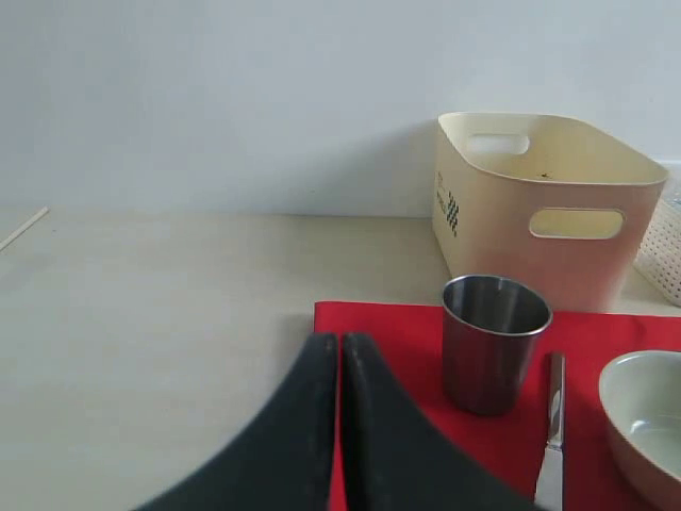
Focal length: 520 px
The physical length of the cup comes to roughly 10 centimeters.
The estimated depth of the cup from the camera is 35 centimeters.
A grasp on the cup requires a jaw opening of about 6 centimeters.
